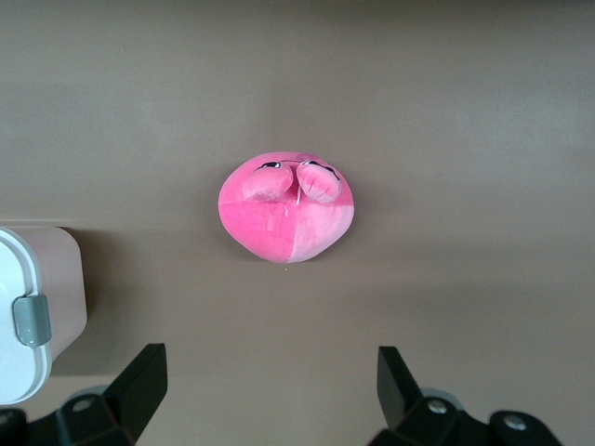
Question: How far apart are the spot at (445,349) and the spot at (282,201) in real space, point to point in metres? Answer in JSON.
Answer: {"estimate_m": 0.407}

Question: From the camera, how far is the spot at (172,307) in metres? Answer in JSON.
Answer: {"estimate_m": 0.602}

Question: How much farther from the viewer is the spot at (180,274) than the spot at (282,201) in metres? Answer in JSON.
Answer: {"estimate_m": 0.160}

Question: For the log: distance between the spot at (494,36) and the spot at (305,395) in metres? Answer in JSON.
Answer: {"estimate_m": 0.655}

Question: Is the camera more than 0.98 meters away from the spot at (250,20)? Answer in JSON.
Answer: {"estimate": false}

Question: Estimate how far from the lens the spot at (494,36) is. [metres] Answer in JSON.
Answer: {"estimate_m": 0.539}

